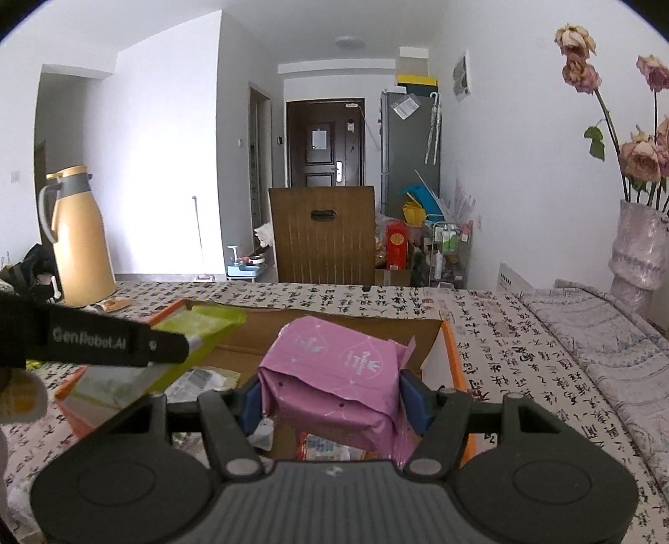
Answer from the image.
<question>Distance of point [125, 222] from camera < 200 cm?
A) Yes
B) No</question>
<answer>B</answer>
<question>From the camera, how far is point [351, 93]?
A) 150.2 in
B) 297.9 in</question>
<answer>A</answer>
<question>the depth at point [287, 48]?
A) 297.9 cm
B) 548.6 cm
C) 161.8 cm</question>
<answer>A</answer>
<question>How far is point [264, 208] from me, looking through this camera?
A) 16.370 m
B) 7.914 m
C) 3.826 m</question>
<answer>C</answer>
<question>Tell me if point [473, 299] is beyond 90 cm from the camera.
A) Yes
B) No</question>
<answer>B</answer>
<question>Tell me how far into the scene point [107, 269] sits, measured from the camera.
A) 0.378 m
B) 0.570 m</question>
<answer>B</answer>
